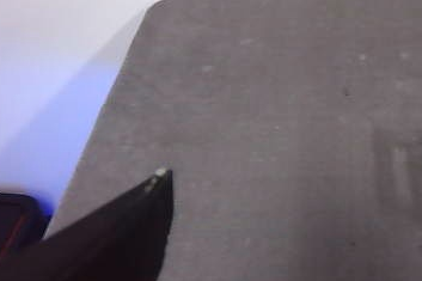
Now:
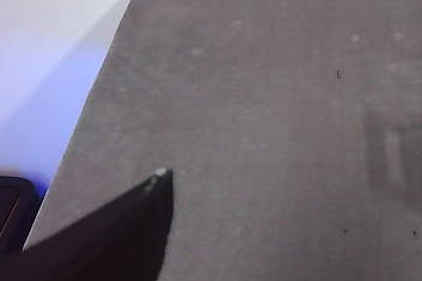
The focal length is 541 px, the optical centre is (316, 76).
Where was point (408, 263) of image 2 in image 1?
[416, 276]
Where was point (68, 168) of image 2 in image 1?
[80, 179]
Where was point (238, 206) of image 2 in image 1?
[247, 218]
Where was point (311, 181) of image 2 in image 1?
[319, 195]
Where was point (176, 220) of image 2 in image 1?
[186, 232]
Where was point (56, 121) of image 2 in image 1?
[64, 138]
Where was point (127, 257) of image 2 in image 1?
on the gripper
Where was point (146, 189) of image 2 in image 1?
on the gripper
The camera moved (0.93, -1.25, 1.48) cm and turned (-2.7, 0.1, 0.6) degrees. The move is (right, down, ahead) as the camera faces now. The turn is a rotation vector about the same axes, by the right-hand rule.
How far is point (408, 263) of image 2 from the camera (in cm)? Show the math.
Same point in image 1: (416, 276)
Lens distortion: small
With the camera's turn undone = (416, 276) rotated by (2.7, -0.1, -0.6) degrees = (415, 246)
Disparity in y = 246 − 263 = -17 px
Pixels from centre = 246 − 76 = 170 px
Depth = (focal length × move down − pixels from centre × move ahead) / disparity = (541 × (-1.25) − 170 × 1.48) / (-17) = (-676.25 − 251.6) / (-17) = -927.85 / (-17) = 54.6 cm
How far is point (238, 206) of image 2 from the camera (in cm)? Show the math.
Same point in image 1: (247, 218)
Lens distortion: small
With the camera's turn undone = (247, 218) rotated by (2.7, -0.1, -0.6) degrees = (248, 192)
Disparity in y = 192 − 206 = -14 px
Pixels from centre = 192 − 76 = 116 px
Depth = (focal length × move down − pixels from centre × move ahead) / disparity = (541 × (-1.25) − 116 × 1.48) / (-14) = (-676.25 − 171.68) / (-14) = -847.93 / (-14) = 60.6 cm
